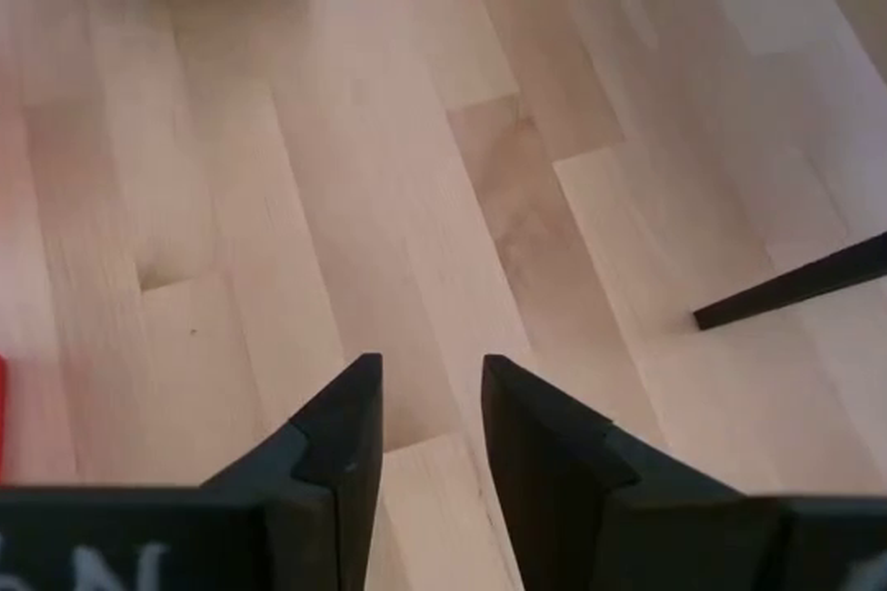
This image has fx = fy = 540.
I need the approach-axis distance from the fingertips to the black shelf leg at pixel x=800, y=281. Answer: Approximately 4.2 inches.
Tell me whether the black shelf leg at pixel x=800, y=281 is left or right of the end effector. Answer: Right.
